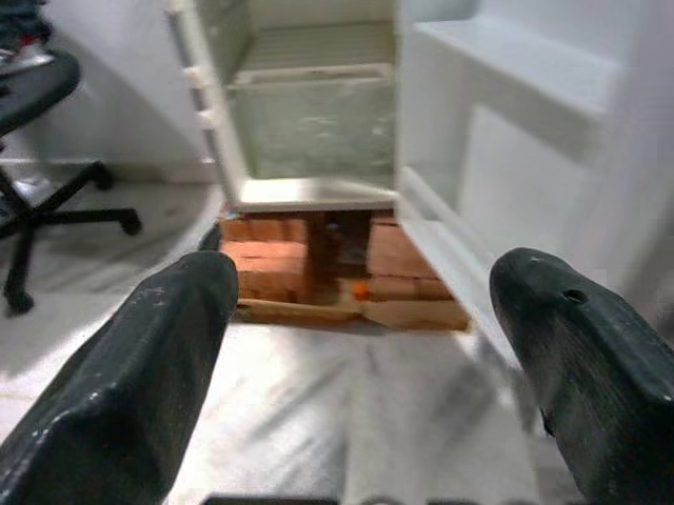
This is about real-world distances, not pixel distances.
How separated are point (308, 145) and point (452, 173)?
1.279ft

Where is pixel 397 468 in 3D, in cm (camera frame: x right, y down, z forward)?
(10.9, 38.9, 76.5)

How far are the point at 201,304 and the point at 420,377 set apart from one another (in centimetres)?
86.5

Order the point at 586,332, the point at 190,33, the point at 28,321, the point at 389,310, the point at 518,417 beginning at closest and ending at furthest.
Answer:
the point at 586,332 → the point at 190,33 → the point at 518,417 → the point at 389,310 → the point at 28,321

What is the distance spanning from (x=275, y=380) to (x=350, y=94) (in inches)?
23.83

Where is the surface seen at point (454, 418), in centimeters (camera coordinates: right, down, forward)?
(22.6, 32.0, 82.1)

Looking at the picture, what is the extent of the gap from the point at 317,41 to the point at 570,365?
3.193ft

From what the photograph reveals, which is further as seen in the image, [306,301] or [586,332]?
[306,301]

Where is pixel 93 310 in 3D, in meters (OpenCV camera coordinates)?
(-0.612, 0.147, 1.072)

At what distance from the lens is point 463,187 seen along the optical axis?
2.070 ft

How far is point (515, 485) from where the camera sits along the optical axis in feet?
2.400

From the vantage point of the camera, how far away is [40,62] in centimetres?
98.8

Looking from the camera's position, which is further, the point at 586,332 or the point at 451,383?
the point at 451,383

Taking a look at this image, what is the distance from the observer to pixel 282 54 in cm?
88.1

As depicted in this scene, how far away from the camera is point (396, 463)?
2.529 ft

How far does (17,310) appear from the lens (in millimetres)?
1081

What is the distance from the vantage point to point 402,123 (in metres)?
0.670

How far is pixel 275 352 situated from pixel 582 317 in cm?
91.7

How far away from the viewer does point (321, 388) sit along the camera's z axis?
2.879 feet

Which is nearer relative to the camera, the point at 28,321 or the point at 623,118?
the point at 623,118

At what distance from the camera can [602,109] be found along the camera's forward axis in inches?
13.84

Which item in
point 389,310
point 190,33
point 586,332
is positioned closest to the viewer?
point 586,332

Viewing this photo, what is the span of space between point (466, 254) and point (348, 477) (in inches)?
17.73
